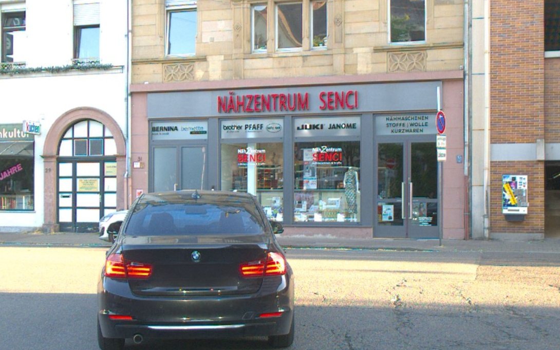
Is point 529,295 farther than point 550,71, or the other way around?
point 550,71

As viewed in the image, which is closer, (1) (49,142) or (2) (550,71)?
(2) (550,71)

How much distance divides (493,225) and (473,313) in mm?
14584

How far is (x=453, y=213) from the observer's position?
2393cm

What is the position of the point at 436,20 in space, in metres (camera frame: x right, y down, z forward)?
(4.52, -4.25, 24.21)

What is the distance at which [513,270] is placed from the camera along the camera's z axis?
46.8 ft

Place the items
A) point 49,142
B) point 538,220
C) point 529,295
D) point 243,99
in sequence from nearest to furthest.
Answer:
1. point 529,295
2. point 538,220
3. point 243,99
4. point 49,142

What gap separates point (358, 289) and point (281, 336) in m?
4.74

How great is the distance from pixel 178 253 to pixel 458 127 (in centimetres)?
1834

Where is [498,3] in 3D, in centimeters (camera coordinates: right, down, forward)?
(619, -462, 2376)

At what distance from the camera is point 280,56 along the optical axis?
83.6ft

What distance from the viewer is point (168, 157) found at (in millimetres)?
26509

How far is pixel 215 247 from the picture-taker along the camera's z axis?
678cm

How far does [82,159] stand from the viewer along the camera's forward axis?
90.4 ft

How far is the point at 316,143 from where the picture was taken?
28694mm

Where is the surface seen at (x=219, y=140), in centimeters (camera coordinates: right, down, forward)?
(-191, -105, 2600)

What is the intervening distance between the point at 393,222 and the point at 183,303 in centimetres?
2280

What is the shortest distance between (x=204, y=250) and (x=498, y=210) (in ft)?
59.9

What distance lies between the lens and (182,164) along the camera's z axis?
26330 mm

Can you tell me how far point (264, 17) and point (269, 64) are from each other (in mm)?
5400

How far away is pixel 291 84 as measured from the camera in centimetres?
2519

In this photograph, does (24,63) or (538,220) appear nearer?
(538,220)

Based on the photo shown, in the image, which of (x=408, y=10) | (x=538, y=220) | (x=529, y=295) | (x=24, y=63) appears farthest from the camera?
(x=24, y=63)
